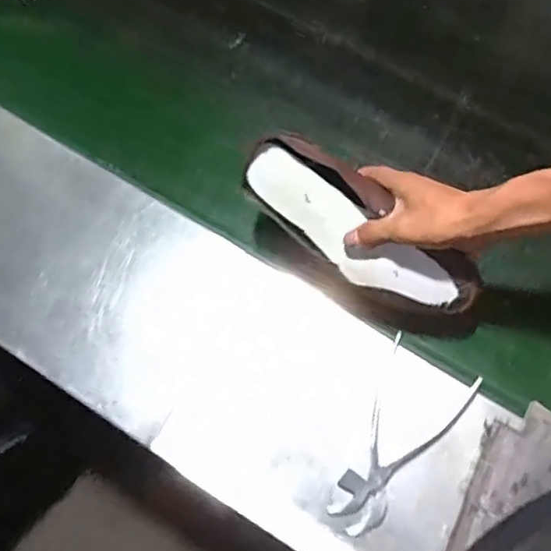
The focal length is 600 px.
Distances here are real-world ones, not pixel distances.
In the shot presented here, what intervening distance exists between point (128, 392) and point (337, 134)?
0.39 m

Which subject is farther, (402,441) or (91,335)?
(91,335)

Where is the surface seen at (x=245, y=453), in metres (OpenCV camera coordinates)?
(-0.027, 0.173, 0.588)

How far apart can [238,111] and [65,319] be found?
1.045 ft

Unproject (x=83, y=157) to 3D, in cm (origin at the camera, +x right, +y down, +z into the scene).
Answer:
(-22.2, -13.8, 73.0)

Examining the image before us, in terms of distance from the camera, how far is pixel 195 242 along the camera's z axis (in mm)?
681

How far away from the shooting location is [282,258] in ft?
2.29

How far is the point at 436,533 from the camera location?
544 millimetres

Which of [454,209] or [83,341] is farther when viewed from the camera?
[83,341]

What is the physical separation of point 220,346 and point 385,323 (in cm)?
18.3

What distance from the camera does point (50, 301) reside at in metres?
0.67

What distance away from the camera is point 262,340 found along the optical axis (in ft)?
2.10

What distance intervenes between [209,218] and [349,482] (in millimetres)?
342

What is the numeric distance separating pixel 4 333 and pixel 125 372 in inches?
5.25

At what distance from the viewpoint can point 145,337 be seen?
653 mm

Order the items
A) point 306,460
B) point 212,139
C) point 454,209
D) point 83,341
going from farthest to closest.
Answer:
1. point 212,139
2. point 83,341
3. point 306,460
4. point 454,209

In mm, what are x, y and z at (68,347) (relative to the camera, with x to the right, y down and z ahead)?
(-211, 75, 646)

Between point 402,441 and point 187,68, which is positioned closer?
point 402,441

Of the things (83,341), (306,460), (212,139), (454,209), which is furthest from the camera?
(212,139)

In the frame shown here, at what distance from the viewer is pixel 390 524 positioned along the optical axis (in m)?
0.55

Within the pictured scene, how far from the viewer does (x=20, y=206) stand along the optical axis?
28.16 inches

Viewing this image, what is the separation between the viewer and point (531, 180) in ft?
1.52

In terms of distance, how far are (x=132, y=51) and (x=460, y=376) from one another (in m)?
0.62
